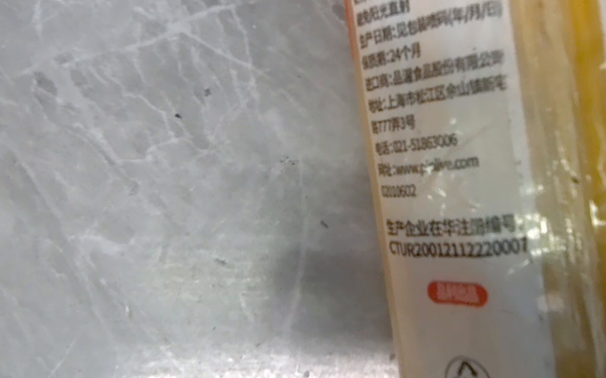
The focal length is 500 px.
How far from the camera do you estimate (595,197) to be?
0.085 metres

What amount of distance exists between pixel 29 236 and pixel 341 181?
0.293ft

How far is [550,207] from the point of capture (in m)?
0.088

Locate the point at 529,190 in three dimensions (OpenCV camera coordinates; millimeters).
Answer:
(43, 0, 89)

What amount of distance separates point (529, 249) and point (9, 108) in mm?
141

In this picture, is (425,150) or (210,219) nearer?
(425,150)

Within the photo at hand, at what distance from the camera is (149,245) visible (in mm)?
147

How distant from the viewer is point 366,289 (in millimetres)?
132

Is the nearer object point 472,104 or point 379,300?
point 472,104

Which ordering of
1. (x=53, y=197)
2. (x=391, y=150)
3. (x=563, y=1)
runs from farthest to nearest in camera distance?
1. (x=53, y=197)
2. (x=391, y=150)
3. (x=563, y=1)

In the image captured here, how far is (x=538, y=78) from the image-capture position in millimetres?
86

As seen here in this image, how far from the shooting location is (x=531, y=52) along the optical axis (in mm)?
86

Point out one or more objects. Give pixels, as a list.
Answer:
- clear red-ended pack [539,19]

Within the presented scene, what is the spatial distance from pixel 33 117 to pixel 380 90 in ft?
0.330

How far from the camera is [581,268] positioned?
0.087m

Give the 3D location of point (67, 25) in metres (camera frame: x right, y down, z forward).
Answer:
(-0.062, -0.042, 0.146)

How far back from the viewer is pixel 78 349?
0.157m

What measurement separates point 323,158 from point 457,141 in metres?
0.043
